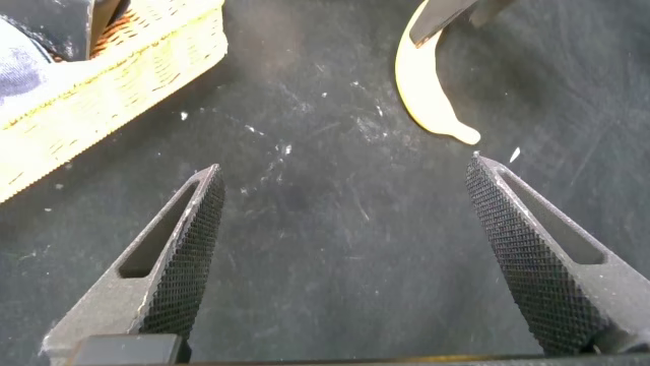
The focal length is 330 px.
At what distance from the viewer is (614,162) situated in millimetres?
359

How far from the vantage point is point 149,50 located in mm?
229

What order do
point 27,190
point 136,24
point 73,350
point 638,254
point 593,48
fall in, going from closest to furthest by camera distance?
point 73,350 → point 27,190 → point 136,24 → point 638,254 → point 593,48

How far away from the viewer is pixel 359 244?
0.27 m

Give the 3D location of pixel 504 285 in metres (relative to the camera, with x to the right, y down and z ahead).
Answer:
(0.161, 0.089, 0.282)

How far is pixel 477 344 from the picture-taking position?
25.9cm

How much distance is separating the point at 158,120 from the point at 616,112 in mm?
502

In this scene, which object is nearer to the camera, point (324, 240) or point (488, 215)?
point (488, 215)

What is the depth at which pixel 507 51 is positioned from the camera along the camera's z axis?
1.266 feet

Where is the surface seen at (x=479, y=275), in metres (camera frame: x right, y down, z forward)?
(0.139, 0.080, 0.280)

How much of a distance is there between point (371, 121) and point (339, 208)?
0.09 meters

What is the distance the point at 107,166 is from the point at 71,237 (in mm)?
56

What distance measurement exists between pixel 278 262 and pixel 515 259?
182 millimetres

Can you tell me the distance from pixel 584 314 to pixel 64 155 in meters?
0.30

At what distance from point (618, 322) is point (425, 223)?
22.7 cm

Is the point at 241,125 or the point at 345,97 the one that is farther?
the point at 345,97

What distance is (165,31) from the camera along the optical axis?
0.22 m

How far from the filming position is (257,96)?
295 millimetres

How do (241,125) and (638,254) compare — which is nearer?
(241,125)

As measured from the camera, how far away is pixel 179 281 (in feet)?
0.27

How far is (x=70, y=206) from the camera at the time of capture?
0.761ft

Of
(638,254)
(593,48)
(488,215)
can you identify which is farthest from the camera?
(593,48)

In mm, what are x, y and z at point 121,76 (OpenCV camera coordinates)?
(-137, -73, 226)
